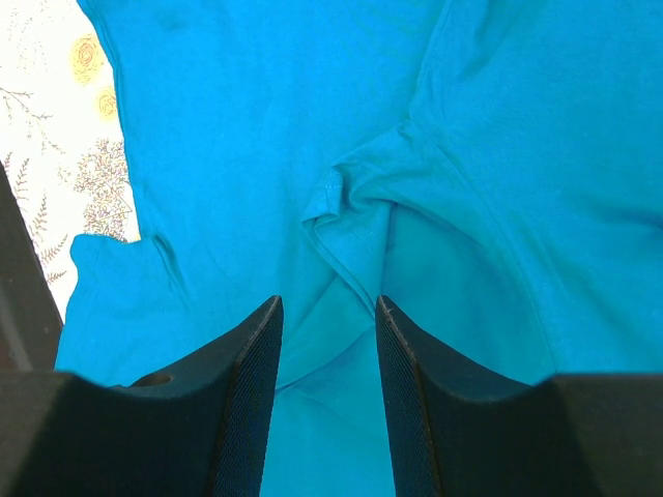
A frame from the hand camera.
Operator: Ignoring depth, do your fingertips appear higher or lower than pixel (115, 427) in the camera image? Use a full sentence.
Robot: In the camera image, the fingertips appear higher than pixel (115, 427).
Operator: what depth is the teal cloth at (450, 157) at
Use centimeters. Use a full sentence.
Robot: The z-distance from the camera to the teal cloth at (450, 157) is 21.2 cm.
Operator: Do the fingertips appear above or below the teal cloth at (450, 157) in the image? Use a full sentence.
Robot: The fingertips appear below the teal cloth at (450, 157) in the image.
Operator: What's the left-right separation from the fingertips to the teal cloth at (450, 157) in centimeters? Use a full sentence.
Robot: The TCP must translate sideways to align with the teal cloth at (450, 157), by 6.3 cm to the right.
